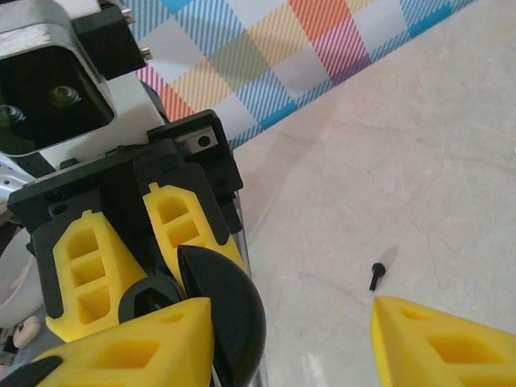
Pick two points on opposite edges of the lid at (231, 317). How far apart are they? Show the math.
Physical span ~ 3.7 cm
Edge pixels: (207, 249), (253, 376)
Span in the image = sqrt((253 - 207)**2 + (376 - 249)**2) = 135 px
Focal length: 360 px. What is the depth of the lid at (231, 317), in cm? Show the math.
Distance = focal length * physical span / span in the image = 360 * 3.7 / 135 = 9.9 cm
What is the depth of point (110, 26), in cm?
11.7
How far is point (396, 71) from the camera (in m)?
0.609
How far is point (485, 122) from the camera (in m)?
0.460
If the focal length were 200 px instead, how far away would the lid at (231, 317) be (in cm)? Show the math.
Distance = focal length * physical span / span in the image = 200 * 3.7 / 135 = 5.5 cm
